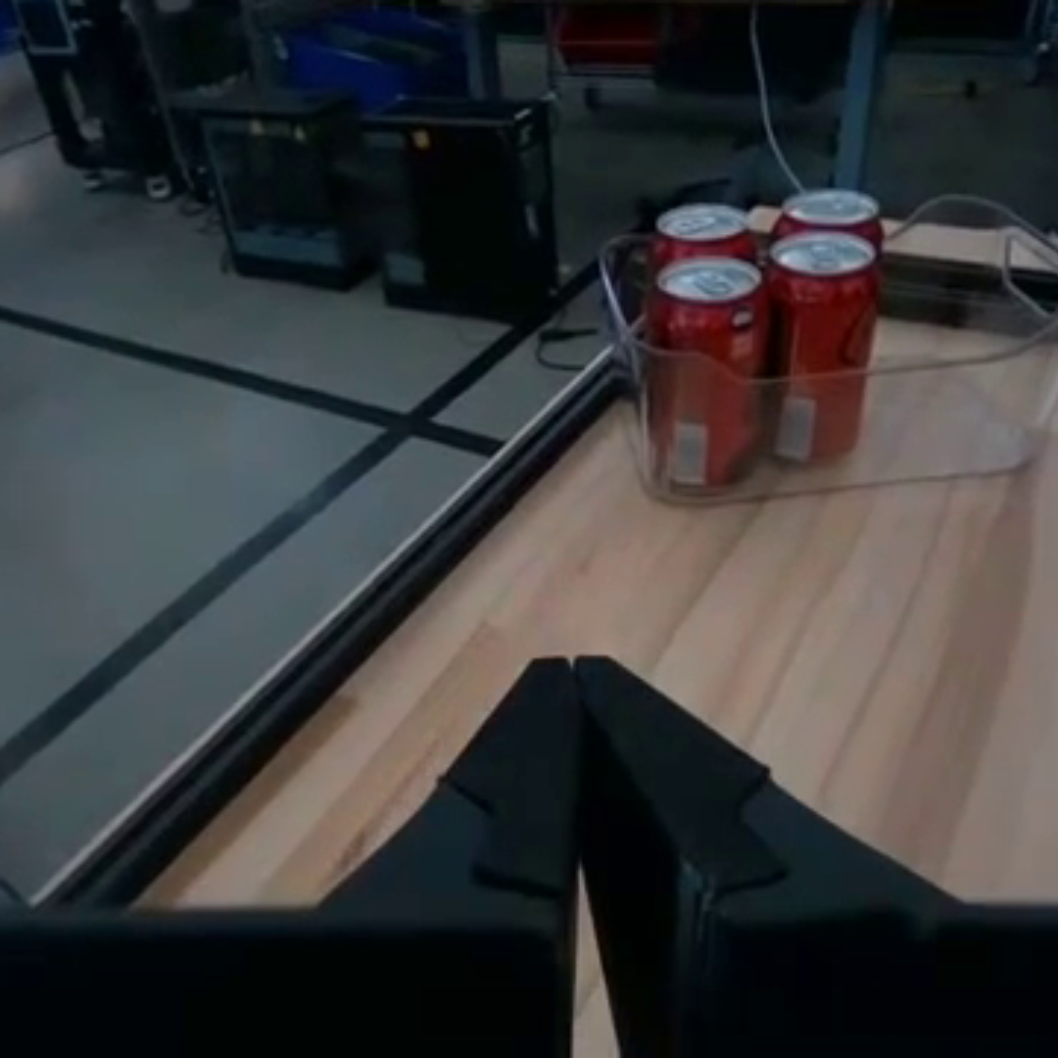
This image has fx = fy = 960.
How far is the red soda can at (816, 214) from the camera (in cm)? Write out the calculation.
Actual size ~ 5.4 cm
Endpoints: (782, 211), (879, 222)
Size in pixels = sqrt((879 - 782)**2 + (222 - 211)**2) = 98 px
Depth = focal length * actual size / size in pixels = 960 * 5.4 / 98 = 52.9 cm
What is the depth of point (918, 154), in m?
3.267
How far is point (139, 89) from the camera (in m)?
3.827
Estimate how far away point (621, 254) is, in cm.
58.1
